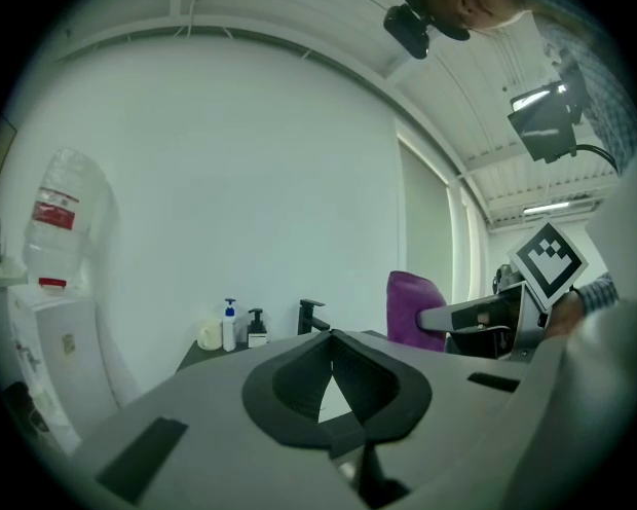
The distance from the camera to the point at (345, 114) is 0.83 m.
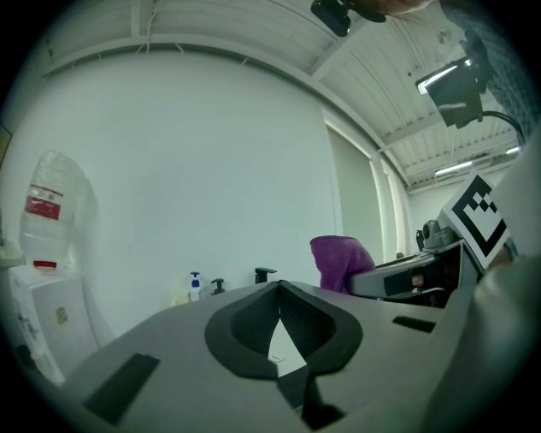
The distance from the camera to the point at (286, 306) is 0.09 m.
